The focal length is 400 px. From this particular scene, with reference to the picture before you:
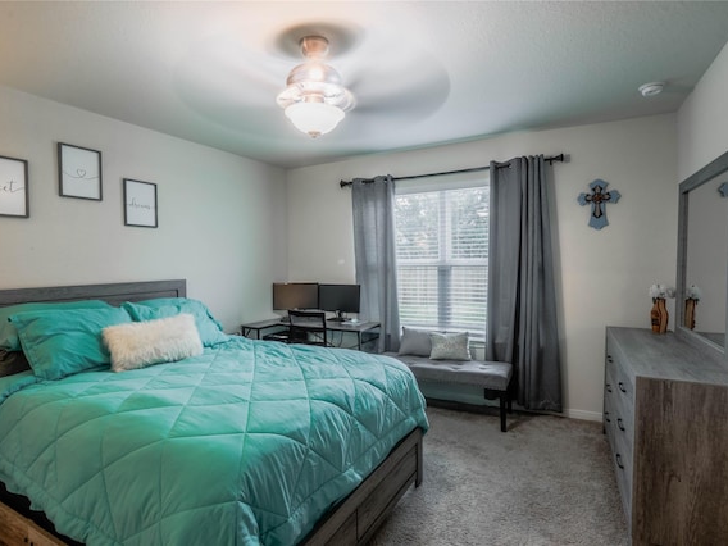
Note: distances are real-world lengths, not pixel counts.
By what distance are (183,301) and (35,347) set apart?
113 cm

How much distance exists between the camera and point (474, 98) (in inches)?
109

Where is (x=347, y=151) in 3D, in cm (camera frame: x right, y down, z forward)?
(-17, -127, 415)

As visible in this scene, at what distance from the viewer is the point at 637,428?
182 cm

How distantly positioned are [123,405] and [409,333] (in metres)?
2.70

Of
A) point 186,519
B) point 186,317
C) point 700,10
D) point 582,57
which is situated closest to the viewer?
point 186,519

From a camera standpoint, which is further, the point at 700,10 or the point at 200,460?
the point at 700,10

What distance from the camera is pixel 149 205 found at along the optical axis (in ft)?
11.0

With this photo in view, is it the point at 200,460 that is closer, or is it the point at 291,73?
the point at 200,460

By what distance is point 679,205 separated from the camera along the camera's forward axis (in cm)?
274

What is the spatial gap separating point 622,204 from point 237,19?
3144mm

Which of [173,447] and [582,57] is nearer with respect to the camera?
[173,447]

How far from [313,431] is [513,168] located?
9.65 ft

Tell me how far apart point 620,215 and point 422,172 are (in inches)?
71.3

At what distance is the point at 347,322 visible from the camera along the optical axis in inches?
163

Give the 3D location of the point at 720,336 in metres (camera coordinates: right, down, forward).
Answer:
(1.77, 0.31, 1.95)

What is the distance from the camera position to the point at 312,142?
12.5 feet

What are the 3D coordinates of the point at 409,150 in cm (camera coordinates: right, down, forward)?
(47, -127, 410)

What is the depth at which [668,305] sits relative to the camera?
3106 mm

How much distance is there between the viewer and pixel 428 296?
413 cm

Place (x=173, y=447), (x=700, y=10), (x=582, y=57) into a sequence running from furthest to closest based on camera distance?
(x=582, y=57)
(x=700, y=10)
(x=173, y=447)

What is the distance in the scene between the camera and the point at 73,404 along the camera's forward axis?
1.73 m

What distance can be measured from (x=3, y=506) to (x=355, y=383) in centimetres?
174
